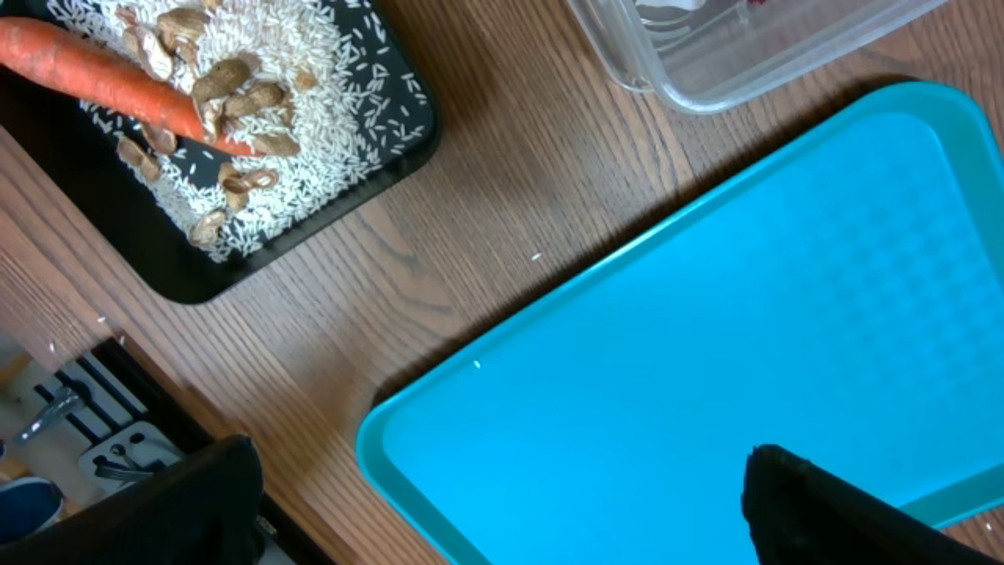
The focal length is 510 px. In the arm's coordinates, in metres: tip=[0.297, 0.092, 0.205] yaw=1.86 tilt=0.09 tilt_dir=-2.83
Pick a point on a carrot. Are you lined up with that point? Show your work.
Carrot: at (57, 60)
Where the gripper would land: (504, 211)
Gap right in the image ≈ -0.219 m
Gap up in the image ≈ 0.078 m
Image right, in the arm's axes = (cos(yaw), sin(yaw)) = (cos(1.86), sin(1.86)) = (-0.285, 0.958)
Image up, in the arm's axes = (-sin(yaw), cos(yaw)) = (-0.958, -0.285)
Move = gap right · image right + gap up · image up = -0.219 · (-0.285, 0.958) + 0.078 · (-0.958, -0.285) = (-0.012, -0.232) m
New position = tip + move = (0.297, 0.092) + (-0.012, -0.232) = (0.285, -0.140) m
Distance to move = √((-0.012)² + (-0.232)²) = 0.232 m
Lined up (within 0.02 m)? 0.232 ≥ 0.02, so no
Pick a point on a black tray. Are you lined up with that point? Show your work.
Black tray: at (43, 118)
Where the gripper would land: (504, 211)
Gap right in the image ≈ -0.250 m
Gap up in the image ≈ 0.049 m
Image right, in the arm's axes = (cos(yaw), sin(yaw)) = (cos(1.86), sin(1.86)) = (-0.285, 0.958)
Image up, in the arm's axes = (-sin(yaw), cos(yaw)) = (-0.958, -0.285)
Move = gap right · image right + gap up · image up = -0.250 · (-0.285, 0.958) + 0.049 · (-0.958, -0.285) = (0.024, -0.253) m
New position = tip + move = (0.297, 0.092) + (0.024, -0.253) = (0.321, -0.161) m
Distance to move = √(0.024² + (-0.253)²) = 0.254 m
Lined up (within 0.02 m)? 0.254 ≥ 0.02, so no
